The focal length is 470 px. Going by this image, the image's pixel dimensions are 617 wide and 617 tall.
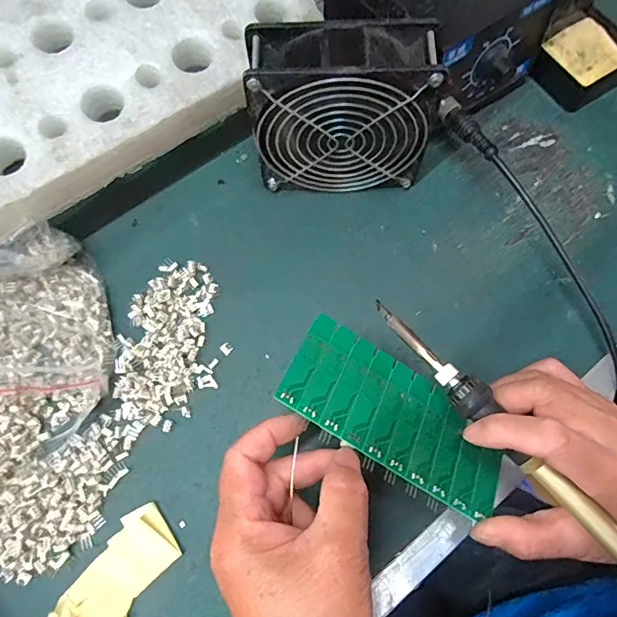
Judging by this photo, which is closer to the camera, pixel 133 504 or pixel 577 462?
pixel 577 462

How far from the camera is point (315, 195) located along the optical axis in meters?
0.373

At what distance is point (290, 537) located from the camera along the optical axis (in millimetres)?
208

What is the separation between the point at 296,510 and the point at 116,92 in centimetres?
28.6

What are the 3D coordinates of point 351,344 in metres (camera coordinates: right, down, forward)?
(0.026, 0.021, 0.279)

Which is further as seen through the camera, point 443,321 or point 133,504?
point 443,321

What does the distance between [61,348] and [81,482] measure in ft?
0.303

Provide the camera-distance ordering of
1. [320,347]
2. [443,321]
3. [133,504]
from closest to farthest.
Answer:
[320,347] → [133,504] → [443,321]

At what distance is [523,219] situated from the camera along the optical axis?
363 millimetres

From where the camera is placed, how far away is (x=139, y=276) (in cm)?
35.7

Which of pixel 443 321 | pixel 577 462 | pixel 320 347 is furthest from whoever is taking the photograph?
pixel 443 321

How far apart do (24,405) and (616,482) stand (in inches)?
13.85

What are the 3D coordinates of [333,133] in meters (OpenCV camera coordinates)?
(0.017, -0.116, 0.311)

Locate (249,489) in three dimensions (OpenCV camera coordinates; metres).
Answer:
(-0.028, 0.085, 0.221)

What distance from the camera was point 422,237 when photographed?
0.362 m

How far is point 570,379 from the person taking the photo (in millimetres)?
277

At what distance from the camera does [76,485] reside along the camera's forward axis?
305 mm

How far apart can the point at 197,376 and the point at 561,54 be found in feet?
1.281

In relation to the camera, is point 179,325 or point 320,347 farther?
point 179,325

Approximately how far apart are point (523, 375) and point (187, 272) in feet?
0.786

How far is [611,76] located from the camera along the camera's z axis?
387 mm

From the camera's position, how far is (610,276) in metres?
0.346

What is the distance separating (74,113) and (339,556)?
0.999ft
